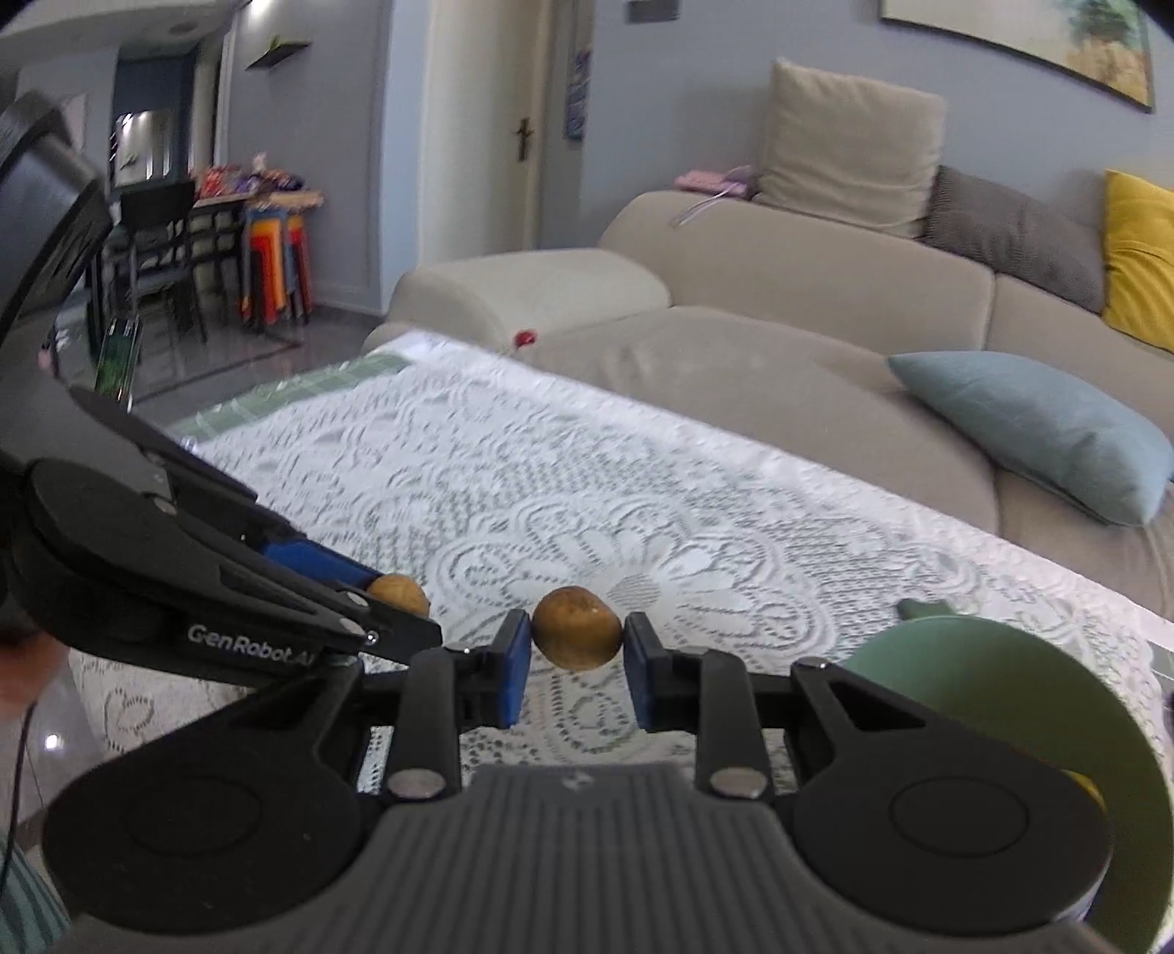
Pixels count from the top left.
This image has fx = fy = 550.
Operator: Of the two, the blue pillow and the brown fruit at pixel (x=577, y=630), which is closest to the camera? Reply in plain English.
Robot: The brown fruit is the nearer one.
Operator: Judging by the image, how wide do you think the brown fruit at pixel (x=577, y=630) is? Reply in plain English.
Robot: 2.4 cm or so.
